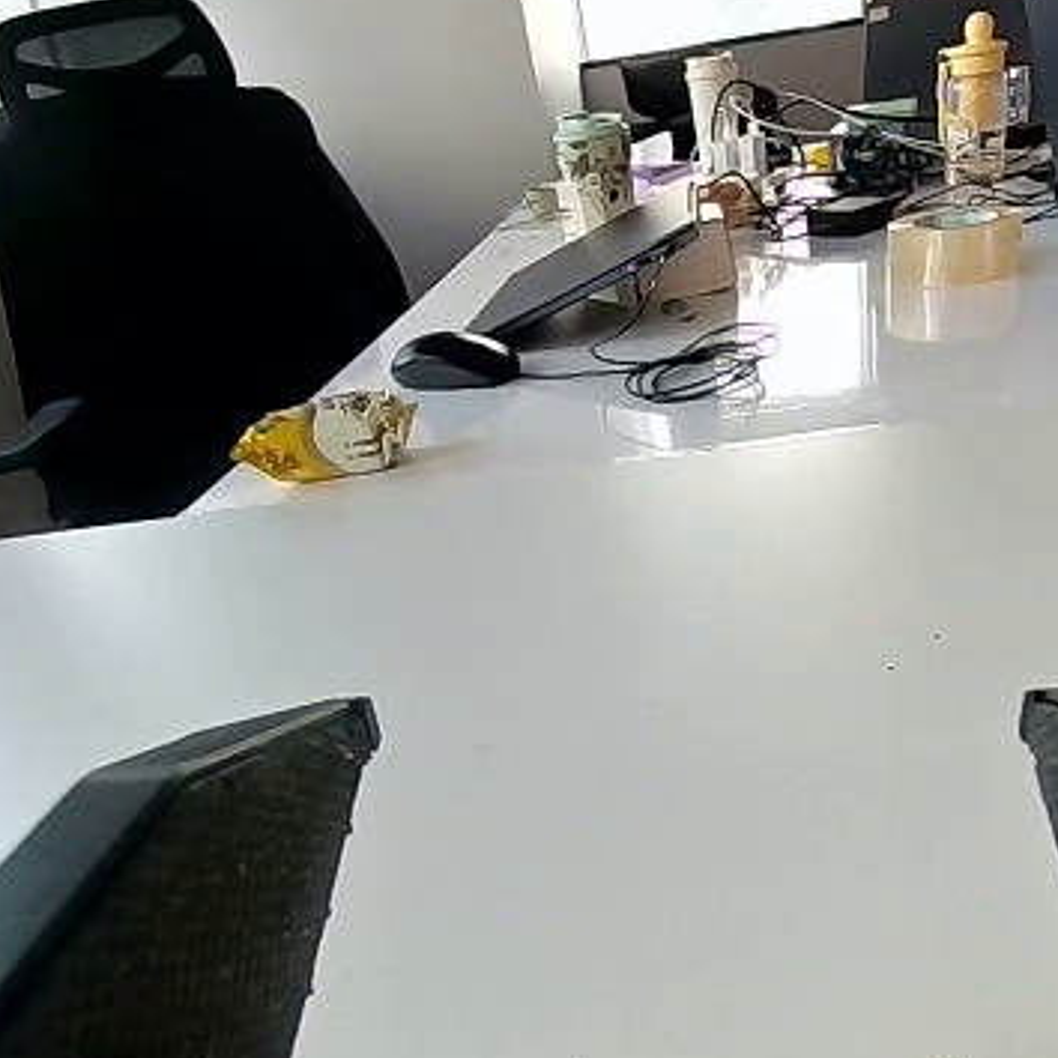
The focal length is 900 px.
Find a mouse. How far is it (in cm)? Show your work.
Location: (443, 360)
Edge pixels: (393, 361), (518, 361)
Apparent size = 518 − 393 = 125 px
Actual size ≈ 9.6 cm
Distance = focal length × actual size / apparent size = 900 × 9.6 / 125 = 69.1 cm
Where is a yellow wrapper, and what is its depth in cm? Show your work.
Location: (330, 437)
Edge pixels: (234, 456), (410, 423)
Apparent size = √((410 − 234)² + (456 − 423)²) = 179 px
Actual size ≈ 10.3 cm
Distance = focal length × actual size / apparent size = 900 × 10.3 / 179 = 51.8 cm
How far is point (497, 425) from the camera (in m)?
0.60
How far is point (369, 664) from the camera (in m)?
0.37
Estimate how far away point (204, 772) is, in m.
0.07
